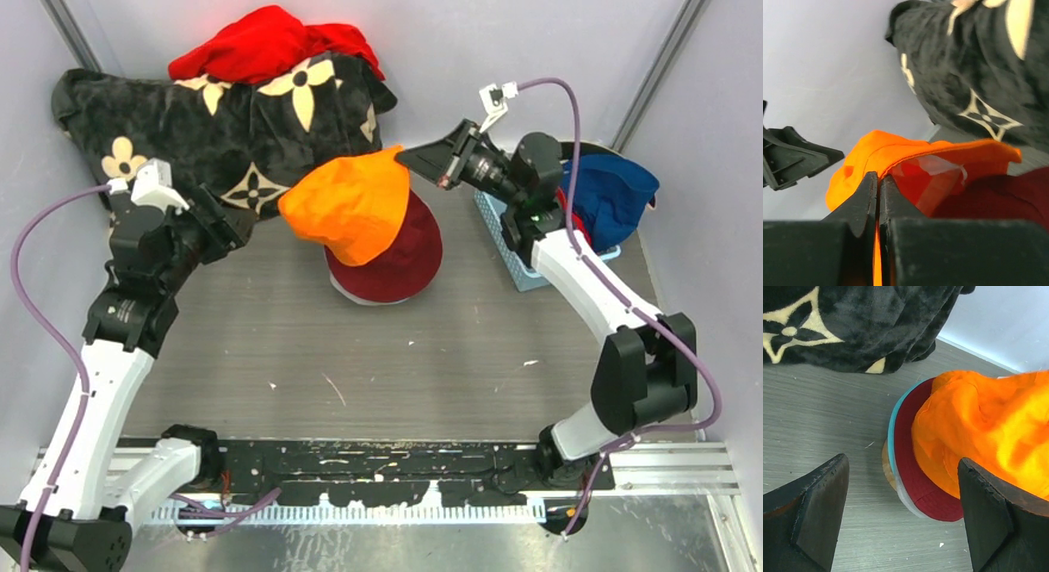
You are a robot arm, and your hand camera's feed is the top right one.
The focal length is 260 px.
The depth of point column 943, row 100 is 0.581 meters.
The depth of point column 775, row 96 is 0.685 meters.
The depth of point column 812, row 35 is 0.669 meters.
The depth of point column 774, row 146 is 0.350 meters.
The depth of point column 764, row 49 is 0.638 meters.
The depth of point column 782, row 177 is 0.351 meters.
